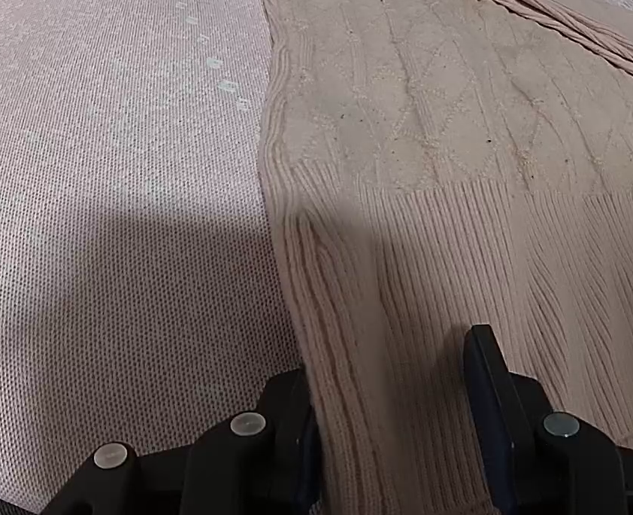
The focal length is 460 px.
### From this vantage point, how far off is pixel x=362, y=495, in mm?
I'd estimate 97 mm.

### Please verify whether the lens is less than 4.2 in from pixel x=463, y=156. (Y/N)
N

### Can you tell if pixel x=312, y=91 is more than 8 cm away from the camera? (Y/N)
Y

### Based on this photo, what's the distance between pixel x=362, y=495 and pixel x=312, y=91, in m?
I get 0.135 m.

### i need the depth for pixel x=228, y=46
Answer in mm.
Maybe 180 mm.

